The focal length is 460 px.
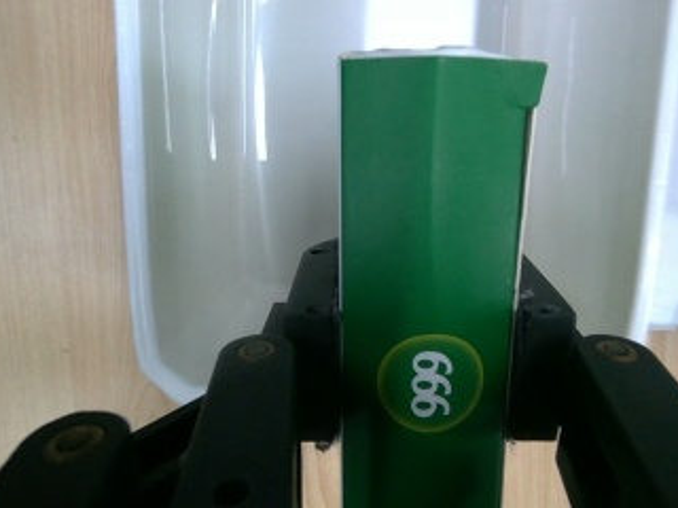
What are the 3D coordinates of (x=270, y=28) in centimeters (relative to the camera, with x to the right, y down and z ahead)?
(-3.7, -12.3, 25.3)

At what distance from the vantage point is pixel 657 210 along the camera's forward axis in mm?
250

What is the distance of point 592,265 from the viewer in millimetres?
275

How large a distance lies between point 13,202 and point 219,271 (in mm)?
118

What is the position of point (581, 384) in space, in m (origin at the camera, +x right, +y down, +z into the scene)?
(0.038, 0.021, 0.069)

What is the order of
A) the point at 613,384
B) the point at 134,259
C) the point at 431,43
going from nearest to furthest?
the point at 613,384 → the point at 431,43 → the point at 134,259

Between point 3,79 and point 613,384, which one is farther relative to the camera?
point 3,79

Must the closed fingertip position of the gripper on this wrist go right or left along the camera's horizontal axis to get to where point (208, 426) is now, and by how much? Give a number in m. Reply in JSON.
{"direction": "left", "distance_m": 0.033}

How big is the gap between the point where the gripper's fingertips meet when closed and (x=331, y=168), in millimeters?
168

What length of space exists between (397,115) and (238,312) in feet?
0.76

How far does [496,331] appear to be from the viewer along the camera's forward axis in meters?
0.07

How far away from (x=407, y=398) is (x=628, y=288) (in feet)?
0.80

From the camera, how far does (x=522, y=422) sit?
0.08 meters

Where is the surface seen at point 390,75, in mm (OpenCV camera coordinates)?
(8, -26, 66)

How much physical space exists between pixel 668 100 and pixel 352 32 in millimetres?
178

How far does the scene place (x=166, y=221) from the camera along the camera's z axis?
27.1 cm

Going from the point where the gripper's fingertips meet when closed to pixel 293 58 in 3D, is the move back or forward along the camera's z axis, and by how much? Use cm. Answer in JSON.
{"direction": "forward", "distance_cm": 14.5}

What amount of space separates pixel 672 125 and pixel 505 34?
0.349 ft

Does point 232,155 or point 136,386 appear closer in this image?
point 232,155

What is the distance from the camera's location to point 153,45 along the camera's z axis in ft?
0.83

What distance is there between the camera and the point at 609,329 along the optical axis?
27.3 centimetres

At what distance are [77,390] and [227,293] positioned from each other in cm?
10.9

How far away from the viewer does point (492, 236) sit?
0.07m

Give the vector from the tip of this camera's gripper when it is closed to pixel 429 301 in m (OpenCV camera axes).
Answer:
(-0.003, -0.001, -0.039)

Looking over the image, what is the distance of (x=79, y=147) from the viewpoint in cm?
26.4

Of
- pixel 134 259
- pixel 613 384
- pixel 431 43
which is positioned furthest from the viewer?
pixel 134 259
